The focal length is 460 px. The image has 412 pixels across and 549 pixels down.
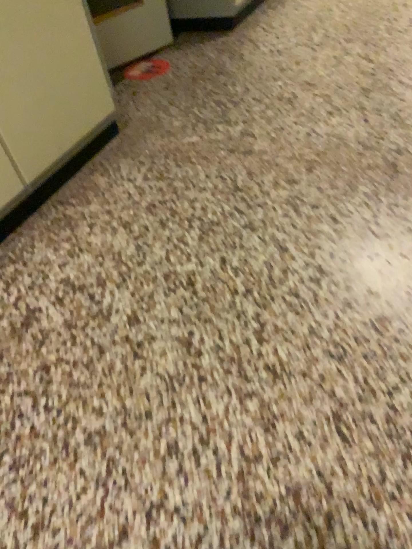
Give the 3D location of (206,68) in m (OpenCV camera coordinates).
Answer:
(0.01, -1.23, 2.83)

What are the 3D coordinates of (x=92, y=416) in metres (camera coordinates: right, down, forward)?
(-0.31, 0.41, 1.29)

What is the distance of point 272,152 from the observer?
6.77 feet

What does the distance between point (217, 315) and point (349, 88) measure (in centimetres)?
159

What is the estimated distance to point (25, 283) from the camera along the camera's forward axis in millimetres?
1709

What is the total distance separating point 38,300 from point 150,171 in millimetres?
798

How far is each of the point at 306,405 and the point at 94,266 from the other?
0.92 m

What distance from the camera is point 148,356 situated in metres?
1.40

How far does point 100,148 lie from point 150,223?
0.68m

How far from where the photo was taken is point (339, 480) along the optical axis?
1073 mm

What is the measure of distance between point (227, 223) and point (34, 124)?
86 centimetres

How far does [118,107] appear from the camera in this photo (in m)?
2.60

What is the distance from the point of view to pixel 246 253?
1.64 metres

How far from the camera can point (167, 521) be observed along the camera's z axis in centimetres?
107

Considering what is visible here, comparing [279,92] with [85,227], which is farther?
[279,92]

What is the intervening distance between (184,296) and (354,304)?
0.54 metres

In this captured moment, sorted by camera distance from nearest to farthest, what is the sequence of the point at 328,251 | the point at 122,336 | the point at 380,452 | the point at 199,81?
the point at 380,452 → the point at 122,336 → the point at 328,251 → the point at 199,81

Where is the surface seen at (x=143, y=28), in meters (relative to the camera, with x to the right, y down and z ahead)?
(-0.39, -1.53, 2.93)

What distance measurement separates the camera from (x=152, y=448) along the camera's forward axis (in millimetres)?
1196

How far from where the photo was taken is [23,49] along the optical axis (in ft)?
5.57

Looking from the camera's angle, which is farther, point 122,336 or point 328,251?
point 328,251

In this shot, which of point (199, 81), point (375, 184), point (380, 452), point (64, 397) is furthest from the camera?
point (199, 81)

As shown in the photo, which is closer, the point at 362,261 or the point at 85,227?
the point at 362,261
